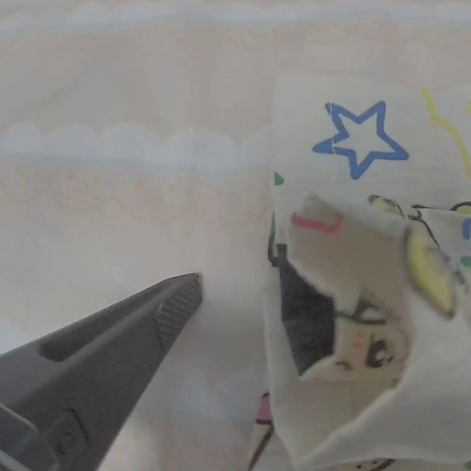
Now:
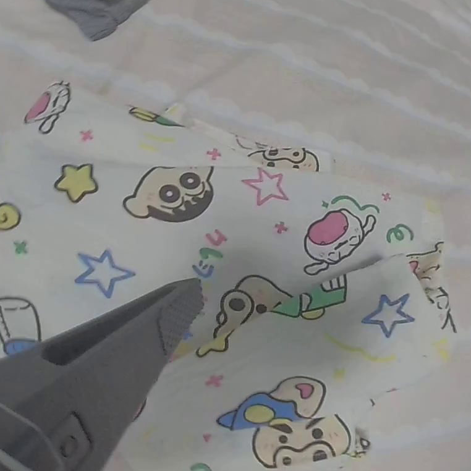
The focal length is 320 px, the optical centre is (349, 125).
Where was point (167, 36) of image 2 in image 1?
out of view
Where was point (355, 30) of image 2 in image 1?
out of view
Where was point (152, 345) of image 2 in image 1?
on the gripper
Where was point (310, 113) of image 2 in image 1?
out of view
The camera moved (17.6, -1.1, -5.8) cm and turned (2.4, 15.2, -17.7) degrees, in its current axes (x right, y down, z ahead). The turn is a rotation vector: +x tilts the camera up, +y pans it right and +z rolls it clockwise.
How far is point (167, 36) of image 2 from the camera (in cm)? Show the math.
In image 1: out of view, so can't triangulate
Estimated depth ≈ 25.6 cm
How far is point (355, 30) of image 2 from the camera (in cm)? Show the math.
In image 1: out of view, so can't triangulate
Estimated depth ≈ 38.2 cm
